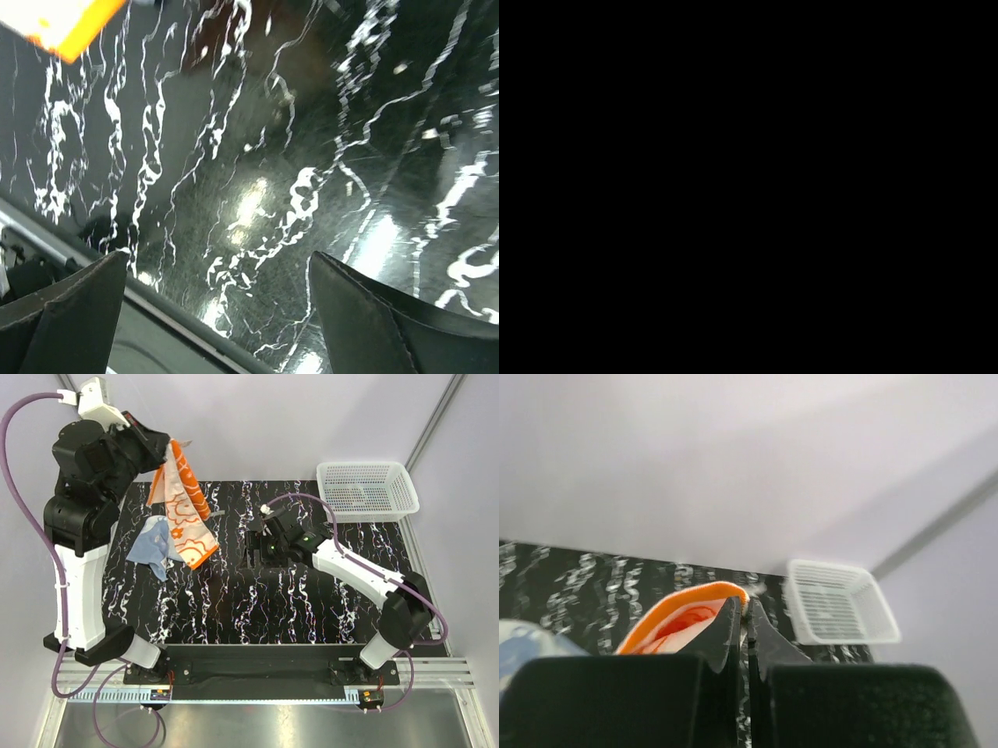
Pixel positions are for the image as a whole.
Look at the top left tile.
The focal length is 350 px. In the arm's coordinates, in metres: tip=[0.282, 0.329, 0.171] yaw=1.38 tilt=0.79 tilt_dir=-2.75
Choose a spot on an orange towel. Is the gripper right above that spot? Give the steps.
Orange towel: at (68, 23)
Going straight down, the gripper lands at: (312, 198)
Error right in the picture: about -0.145 m
Error up in the picture: about 0.127 m
Picture right, in the arm's axes = (cos(yaw), sin(yaw)) = (cos(1.38), sin(1.38)) = (0.190, 0.982)
Picture up, in the arm's axes = (-sin(yaw), cos(yaw)) = (-0.982, 0.190)
Move = error right * picture right + error up * picture up = -0.145 * (0.190, 0.982) + 0.127 * (-0.982, 0.190) = (-0.152, -0.118) m
Goal = tip + move = (0.282, 0.329) + (-0.152, -0.118) = (0.130, 0.211) m
Length of the move = sqrt((-0.152)^2 + (-0.118)^2) = 0.192 m
Lined up (within 0.02 m)? 0.192 >= 0.02, so no
